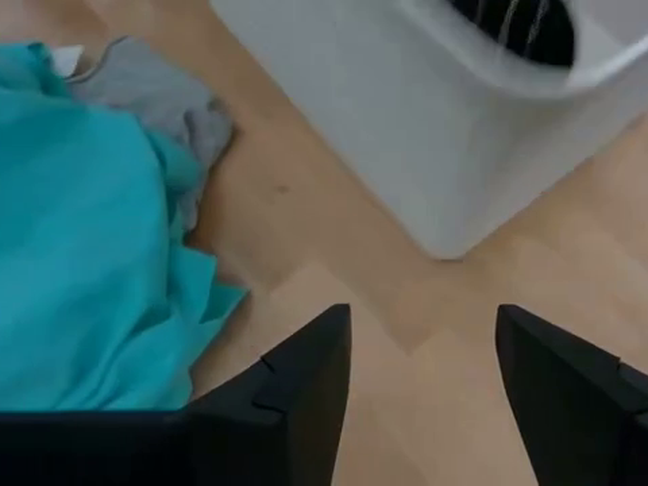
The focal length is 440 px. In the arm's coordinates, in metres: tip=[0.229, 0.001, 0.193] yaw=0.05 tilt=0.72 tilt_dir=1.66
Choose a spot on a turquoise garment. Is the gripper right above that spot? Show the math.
Turquoise garment: at (89, 305)
Spot straight below the gripper: (408, 376)
Offset right in the image: about -0.186 m
Offset up in the image: about 0.033 m
Image right, in the arm's axes = (cos(yaw), sin(yaw)) = (cos(0.05), sin(0.05)) = (0.999, 0.050)
Image up, in the arm's axes = (-sin(yaw), cos(yaw)) = (-0.050, 0.999)
Move = offset right * image right + offset up * image up = -0.186 * (0.999, 0.050) + 0.033 * (-0.050, 0.999) = (-0.187, 0.024) m
Goal = tip + move = (0.229, 0.001) + (-0.187, 0.024) = (0.042, 0.025) m
Length of the move = sqrt((-0.187)^2 + 0.024^2) = 0.189 m
Lined up (within 0.02 m)? 0.189 >= 0.02, so no
